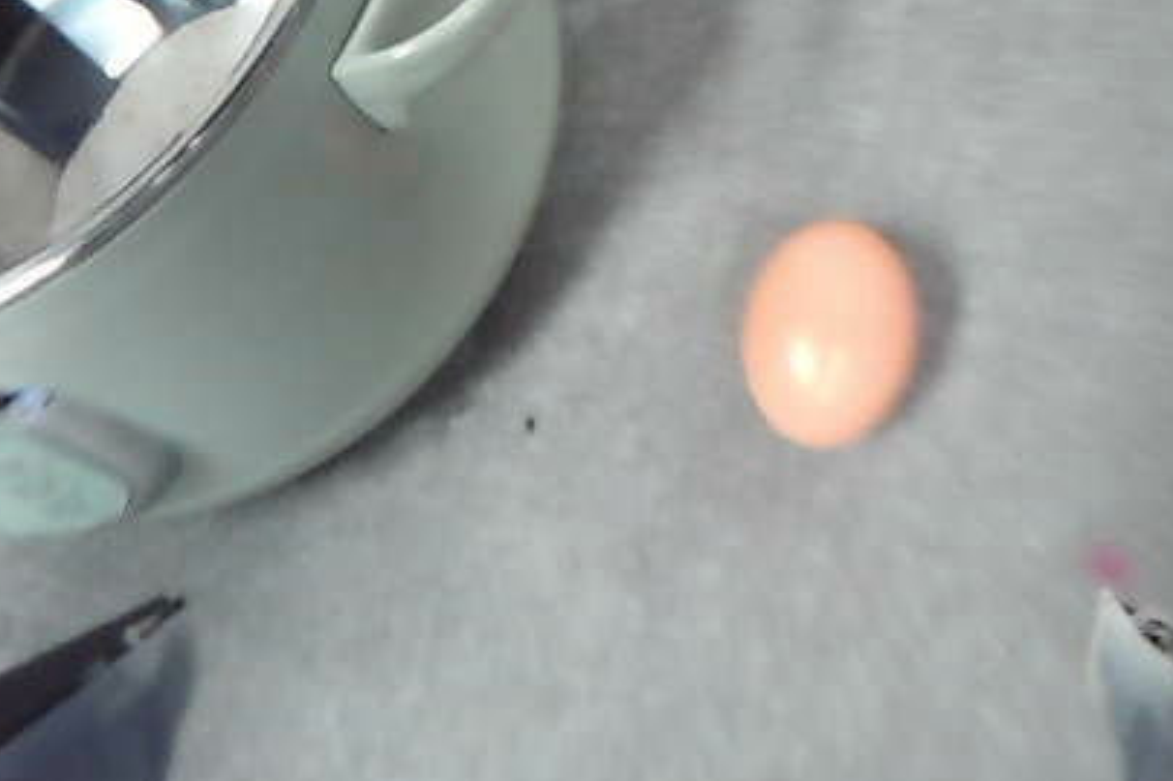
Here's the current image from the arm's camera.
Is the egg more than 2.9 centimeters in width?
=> yep
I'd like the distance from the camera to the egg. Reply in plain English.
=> Maybe 32 centimeters.
